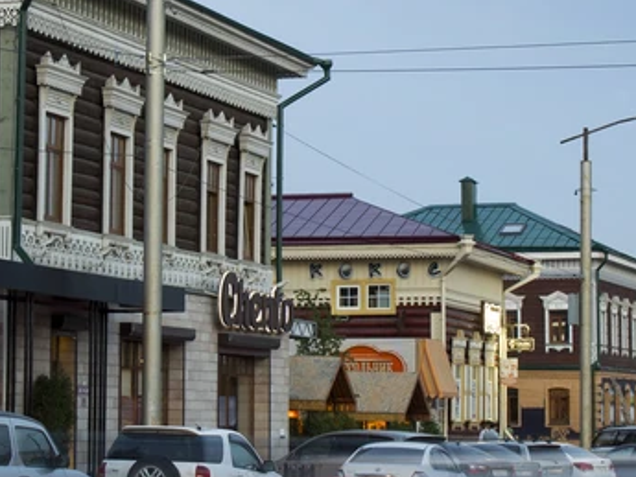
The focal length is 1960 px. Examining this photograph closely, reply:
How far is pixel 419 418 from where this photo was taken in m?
60.0

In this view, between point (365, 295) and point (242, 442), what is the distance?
129ft

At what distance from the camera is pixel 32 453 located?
22.7 m

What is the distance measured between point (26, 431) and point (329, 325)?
35.7 metres

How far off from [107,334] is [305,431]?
14.7 meters

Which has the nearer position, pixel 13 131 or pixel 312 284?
pixel 13 131

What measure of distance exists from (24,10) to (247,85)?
36.1 feet

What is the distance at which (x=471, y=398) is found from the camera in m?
69.5

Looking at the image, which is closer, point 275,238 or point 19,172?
point 19,172

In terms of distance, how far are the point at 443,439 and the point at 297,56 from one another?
40.4 feet

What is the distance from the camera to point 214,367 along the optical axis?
43.2 meters

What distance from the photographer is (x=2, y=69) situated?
35648 mm

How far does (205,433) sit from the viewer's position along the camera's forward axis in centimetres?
2680

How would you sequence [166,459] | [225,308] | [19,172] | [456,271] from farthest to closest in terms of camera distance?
[456,271] > [225,308] > [19,172] > [166,459]

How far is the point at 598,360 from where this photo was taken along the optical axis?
265ft

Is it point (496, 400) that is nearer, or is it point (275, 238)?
point (275, 238)

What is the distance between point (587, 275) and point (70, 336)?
11695 millimetres

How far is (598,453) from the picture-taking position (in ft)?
148

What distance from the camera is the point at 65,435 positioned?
3594cm

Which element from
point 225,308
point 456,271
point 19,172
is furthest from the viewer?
point 456,271

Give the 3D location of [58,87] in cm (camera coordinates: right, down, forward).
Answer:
(-494, -287, 3692)

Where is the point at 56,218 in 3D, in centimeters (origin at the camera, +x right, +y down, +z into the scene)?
(-500, -38, 3724)

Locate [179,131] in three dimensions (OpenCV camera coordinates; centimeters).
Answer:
(-301, -233, 4247)
